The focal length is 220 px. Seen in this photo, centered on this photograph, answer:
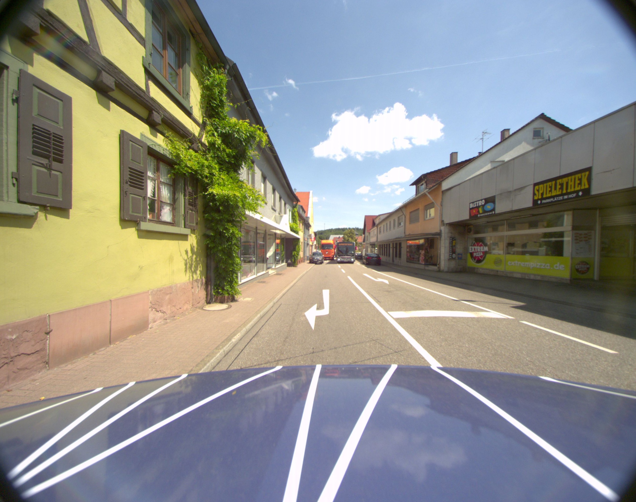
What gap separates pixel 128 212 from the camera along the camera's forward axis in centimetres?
361

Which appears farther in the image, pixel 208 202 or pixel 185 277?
pixel 208 202

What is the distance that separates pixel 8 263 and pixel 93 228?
0.94m

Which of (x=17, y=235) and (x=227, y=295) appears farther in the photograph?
(x=227, y=295)

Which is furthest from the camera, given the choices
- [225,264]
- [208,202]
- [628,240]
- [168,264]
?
[628,240]

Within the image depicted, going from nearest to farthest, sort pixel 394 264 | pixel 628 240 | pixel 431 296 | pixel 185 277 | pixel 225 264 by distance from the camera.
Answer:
1. pixel 185 277
2. pixel 225 264
3. pixel 431 296
4. pixel 628 240
5. pixel 394 264

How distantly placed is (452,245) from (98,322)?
60.4 feet

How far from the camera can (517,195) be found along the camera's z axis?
10521 mm

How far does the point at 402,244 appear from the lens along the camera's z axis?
25.8m

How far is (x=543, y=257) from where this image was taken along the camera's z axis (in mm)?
10811

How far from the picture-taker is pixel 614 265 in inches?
375

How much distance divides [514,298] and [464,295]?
162 centimetres

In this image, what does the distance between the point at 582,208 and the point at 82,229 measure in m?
14.7

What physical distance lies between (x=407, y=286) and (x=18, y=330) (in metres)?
11.3

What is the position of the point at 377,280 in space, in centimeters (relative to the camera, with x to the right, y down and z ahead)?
(336, 157, 1288)

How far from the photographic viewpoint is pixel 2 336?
2308 mm

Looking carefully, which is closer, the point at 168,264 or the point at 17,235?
the point at 17,235

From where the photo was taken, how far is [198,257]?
19.0 feet

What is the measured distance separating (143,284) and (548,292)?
42.8ft

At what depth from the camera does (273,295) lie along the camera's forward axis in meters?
8.32

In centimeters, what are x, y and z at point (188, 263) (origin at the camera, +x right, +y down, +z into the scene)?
(-312, 24, 533)

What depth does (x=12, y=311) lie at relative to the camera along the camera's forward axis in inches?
93.5

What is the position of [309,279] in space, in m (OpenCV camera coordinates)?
(-0.62, 1.63, 14.27)
